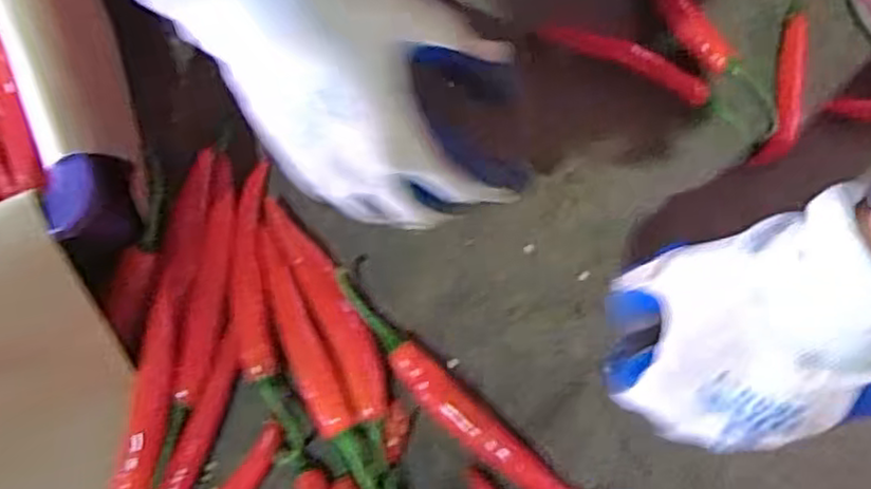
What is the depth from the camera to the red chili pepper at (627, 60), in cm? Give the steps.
Edge pixels: (544, 27), (709, 100)
True size across the view: about 11.3 cm
Size in pixels = sqrt((709 - 544)^2 + (100 - 27)^2) = 180 px
Focal length: about 730 px
Depth = focal length * true size / size in pixels = 730 * 11.3 / 180 = 45.8 cm
